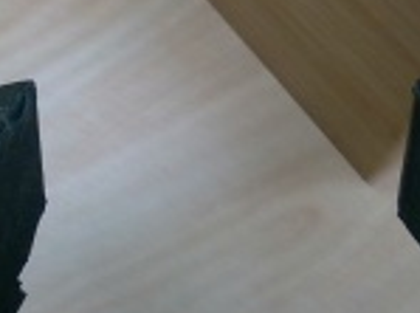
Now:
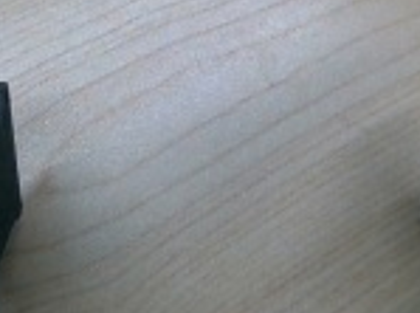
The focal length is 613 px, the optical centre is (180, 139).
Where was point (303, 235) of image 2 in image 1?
out of view
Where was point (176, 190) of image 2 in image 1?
out of view
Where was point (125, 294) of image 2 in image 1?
out of view
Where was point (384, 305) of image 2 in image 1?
out of view
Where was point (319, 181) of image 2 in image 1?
out of view
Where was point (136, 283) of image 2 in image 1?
out of view
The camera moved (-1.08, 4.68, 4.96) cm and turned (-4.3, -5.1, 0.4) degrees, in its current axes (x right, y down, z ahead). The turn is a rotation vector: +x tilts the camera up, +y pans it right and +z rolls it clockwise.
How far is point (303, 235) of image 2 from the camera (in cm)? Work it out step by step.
In image 1: out of view, so can't triangulate
Depth by eye ≈ 10.1 cm
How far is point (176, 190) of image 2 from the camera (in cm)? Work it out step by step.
In image 1: out of view, so can't triangulate
Depth by eye ≈ 10.4 cm
